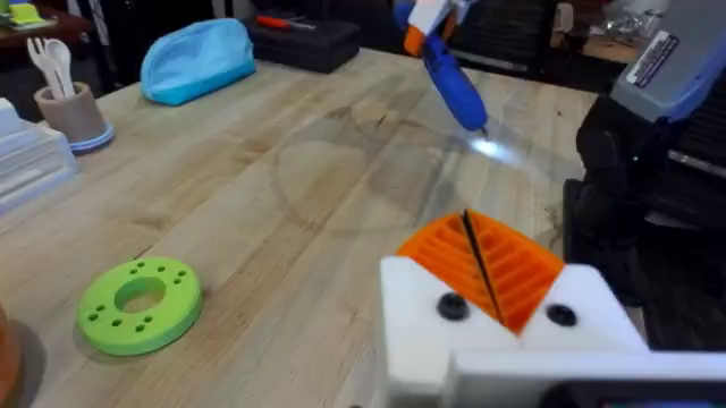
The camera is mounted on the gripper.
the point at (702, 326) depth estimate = 126.9 cm.
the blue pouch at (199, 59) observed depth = 66.6 cm.
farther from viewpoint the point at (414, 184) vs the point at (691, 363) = The point at (414, 184).
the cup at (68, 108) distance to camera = 48.8 cm.
